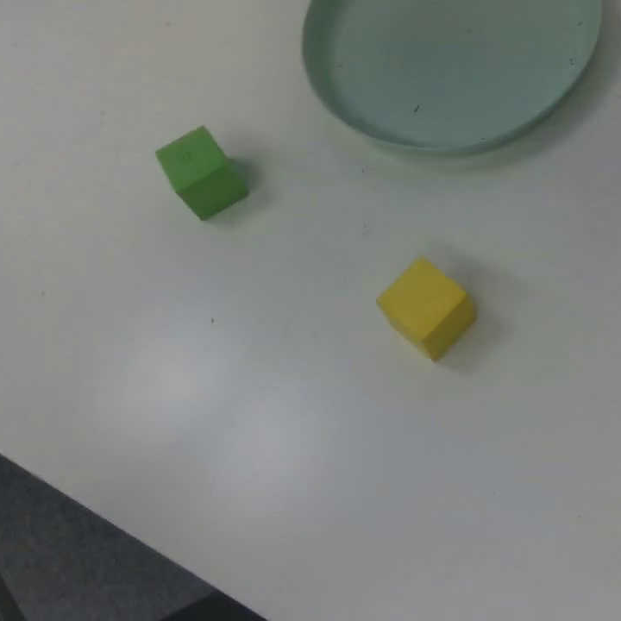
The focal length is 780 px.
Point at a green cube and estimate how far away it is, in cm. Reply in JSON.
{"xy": [206, 179], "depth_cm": 46.1}
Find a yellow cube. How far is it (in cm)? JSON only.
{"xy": [424, 303], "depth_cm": 40.1}
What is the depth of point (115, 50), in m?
0.562
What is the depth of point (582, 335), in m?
0.412
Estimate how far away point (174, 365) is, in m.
0.455
